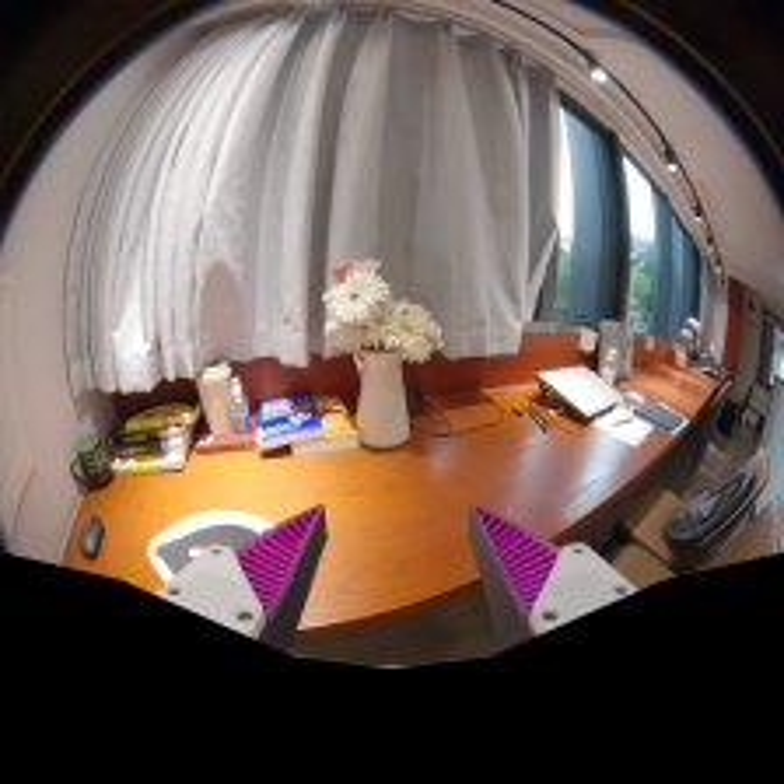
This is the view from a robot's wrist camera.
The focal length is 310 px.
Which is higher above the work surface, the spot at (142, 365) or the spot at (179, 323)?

The spot at (179, 323)

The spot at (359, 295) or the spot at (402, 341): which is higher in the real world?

The spot at (359, 295)

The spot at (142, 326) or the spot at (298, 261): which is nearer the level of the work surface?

The spot at (142, 326)

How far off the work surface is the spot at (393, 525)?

About 0.0 in

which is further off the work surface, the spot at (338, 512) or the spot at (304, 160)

The spot at (304, 160)

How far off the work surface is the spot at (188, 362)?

About 8.6 in

